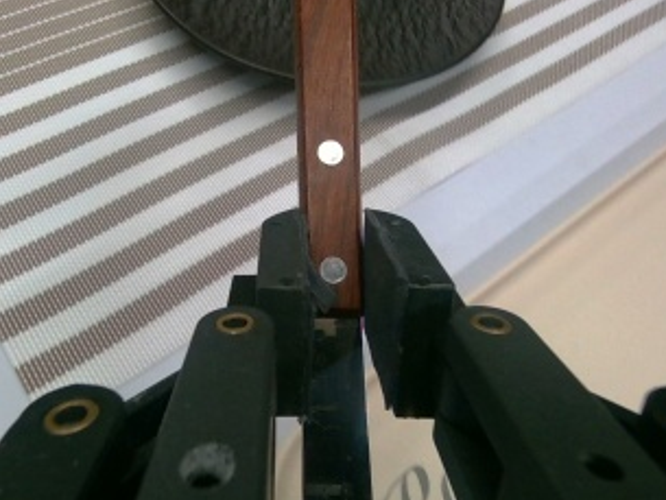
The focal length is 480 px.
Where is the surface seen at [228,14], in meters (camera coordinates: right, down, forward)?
(-0.054, -0.121, 0.237)

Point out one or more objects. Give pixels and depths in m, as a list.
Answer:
- dark round plate [241,16]: 0.240 m
- beige tray [634,278]: 0.232 m
- wooden-handled utensil [326,94]: 0.100 m
- striped placemat [94,201]: 0.196 m

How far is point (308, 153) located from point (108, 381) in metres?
0.125

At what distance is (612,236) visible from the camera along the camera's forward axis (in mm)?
239

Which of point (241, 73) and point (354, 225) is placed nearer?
point (354, 225)

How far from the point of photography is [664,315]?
0.227 meters

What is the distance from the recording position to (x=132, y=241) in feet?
0.632

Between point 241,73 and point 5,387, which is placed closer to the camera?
point 5,387

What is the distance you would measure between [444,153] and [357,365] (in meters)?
0.172

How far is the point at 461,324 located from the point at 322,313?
32 mm

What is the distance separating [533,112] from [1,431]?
0.288 meters

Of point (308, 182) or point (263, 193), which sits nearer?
point (308, 182)

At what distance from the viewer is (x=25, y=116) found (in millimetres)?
206

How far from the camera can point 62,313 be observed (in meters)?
0.175

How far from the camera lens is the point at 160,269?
0.623 feet

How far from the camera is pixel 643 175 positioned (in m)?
0.262

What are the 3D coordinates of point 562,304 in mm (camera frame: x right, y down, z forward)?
(99, 24, 218)

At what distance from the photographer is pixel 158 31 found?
0.797 feet
